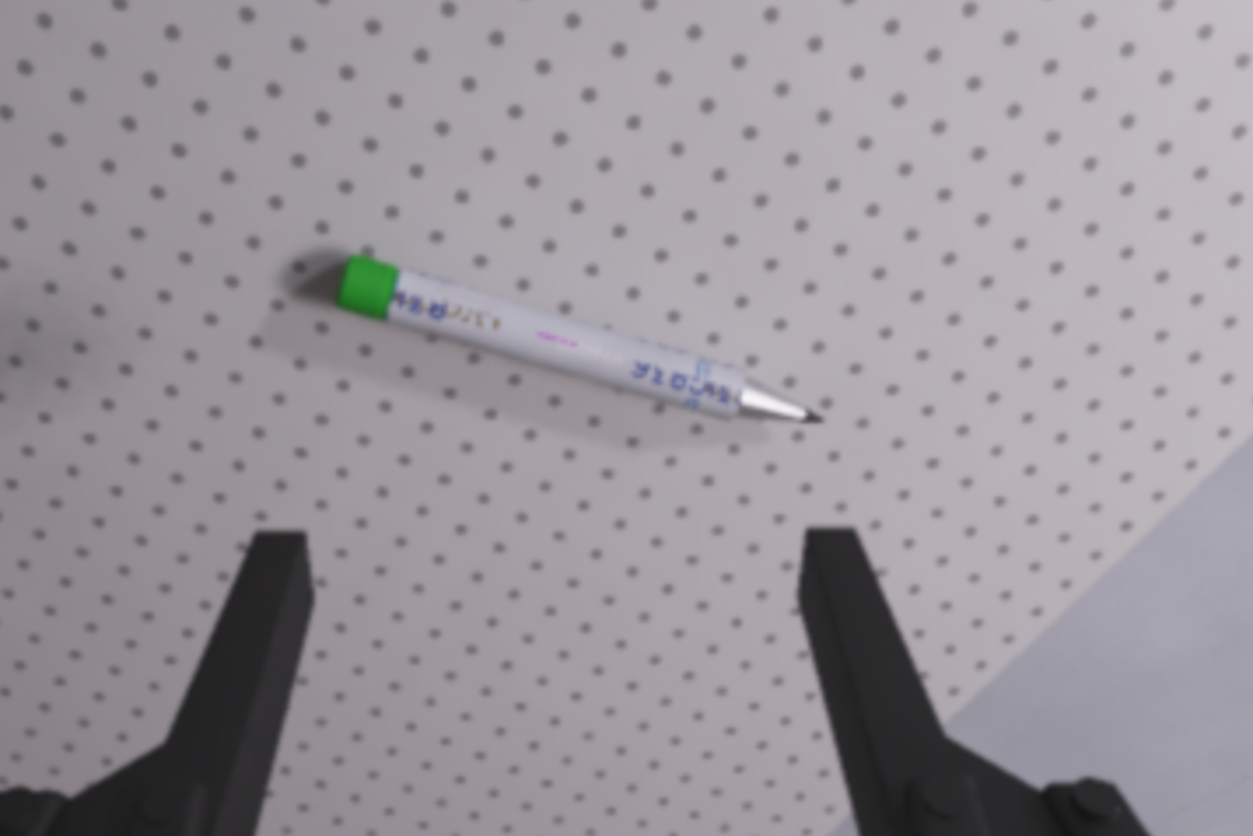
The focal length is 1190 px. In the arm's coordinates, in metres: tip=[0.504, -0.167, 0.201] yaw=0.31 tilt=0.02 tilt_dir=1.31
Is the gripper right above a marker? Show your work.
Marker: at (558, 344)
Spot straight below the gripper: (548, 246)
Gap right in the image ≈ 0.001 m
Gap up in the image ≈ -0.018 m
Image right, in the arm's axes = (cos(yaw), sin(yaw)) = (cos(0.31), sin(0.31)) = (0.952, 0.305)
Image up, in the arm's axes = (-sin(yaw), cos(yaw)) = (-0.305, 0.952)
Move = gap right · image right + gap up · image up = 0.001 · (0.952, 0.305) + (-0.018) · (-0.305, 0.952) = (0.006, -0.017) m
Target = tip + move = (0.504, -0.167) + (0.006, -0.017) = (0.510, -0.184) m
Length of the move = √(0.006² + (-0.017)²) = 0.018 m
Lined up (within 0.02 m)? 0.018 < 0.02, so yes
